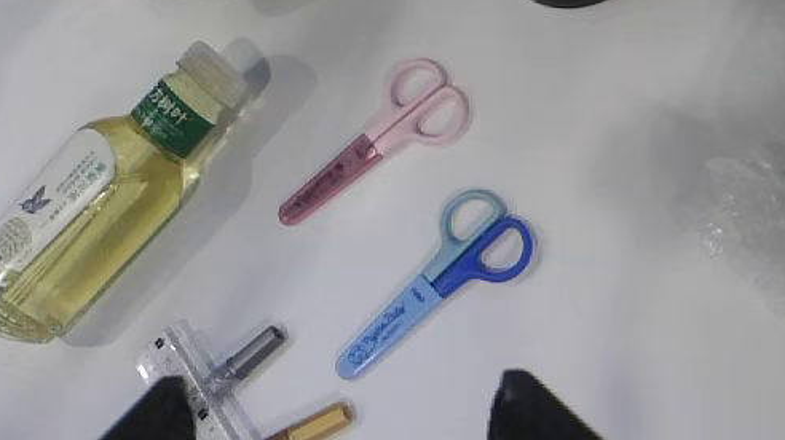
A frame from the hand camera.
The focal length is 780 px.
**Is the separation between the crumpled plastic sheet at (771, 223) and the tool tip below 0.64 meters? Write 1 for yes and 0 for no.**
1

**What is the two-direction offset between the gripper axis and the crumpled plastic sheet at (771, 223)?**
right 0.198 meters, down 0.069 meters

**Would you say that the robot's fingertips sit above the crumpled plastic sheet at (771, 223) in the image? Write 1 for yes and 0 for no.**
0

